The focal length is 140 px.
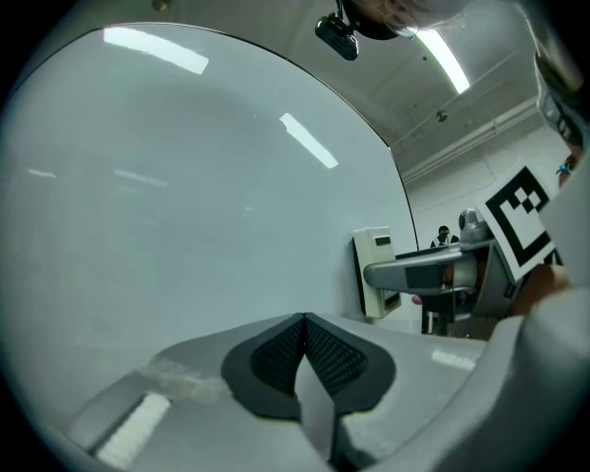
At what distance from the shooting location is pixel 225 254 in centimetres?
10.7

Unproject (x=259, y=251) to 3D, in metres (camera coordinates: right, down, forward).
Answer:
(-0.031, 0.013, 0.123)

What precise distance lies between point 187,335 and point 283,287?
0.088 m

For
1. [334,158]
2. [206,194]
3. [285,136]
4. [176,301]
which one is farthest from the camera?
[334,158]

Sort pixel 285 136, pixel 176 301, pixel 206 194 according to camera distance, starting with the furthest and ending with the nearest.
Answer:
pixel 285 136 → pixel 206 194 → pixel 176 301

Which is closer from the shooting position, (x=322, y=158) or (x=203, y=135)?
(x=203, y=135)

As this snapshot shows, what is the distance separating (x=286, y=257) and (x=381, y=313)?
0.135m

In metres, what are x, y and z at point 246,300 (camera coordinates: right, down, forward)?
(-0.040, 0.053, 0.108)

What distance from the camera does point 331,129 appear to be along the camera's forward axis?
0.806 feet

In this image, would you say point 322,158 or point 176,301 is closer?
point 176,301

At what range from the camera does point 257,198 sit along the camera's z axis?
0.131 meters

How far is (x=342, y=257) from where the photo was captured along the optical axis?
181mm

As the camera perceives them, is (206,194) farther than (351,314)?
No

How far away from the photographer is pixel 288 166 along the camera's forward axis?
0.161 m

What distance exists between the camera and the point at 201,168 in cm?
10.6

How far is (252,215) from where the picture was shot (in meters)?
0.125

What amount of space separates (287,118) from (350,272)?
243 mm

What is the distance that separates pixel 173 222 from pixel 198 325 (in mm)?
78

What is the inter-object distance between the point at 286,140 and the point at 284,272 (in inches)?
6.48

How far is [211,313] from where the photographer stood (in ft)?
0.300

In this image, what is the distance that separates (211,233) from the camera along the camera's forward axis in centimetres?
10.3

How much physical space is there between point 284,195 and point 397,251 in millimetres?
316

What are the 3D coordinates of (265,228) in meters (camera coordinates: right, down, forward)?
(-0.027, -0.007, 0.131)
